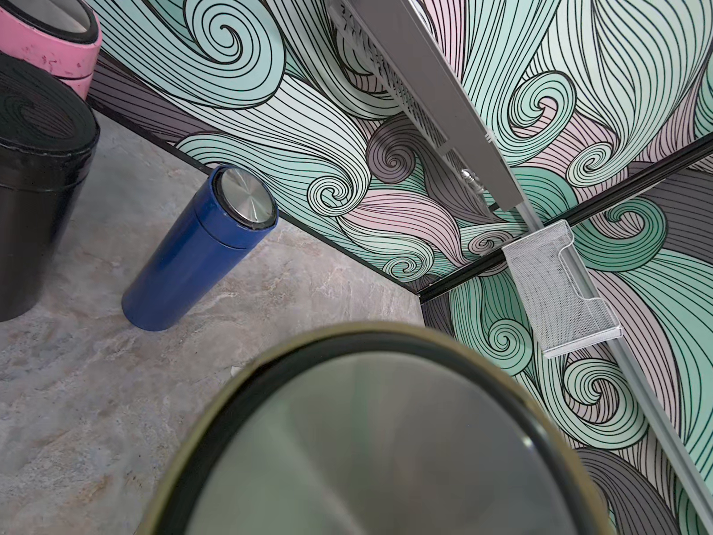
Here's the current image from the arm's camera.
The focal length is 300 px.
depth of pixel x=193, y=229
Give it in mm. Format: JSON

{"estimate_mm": 269}

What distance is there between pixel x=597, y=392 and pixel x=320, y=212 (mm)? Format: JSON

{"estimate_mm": 711}

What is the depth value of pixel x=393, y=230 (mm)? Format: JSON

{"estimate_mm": 773}

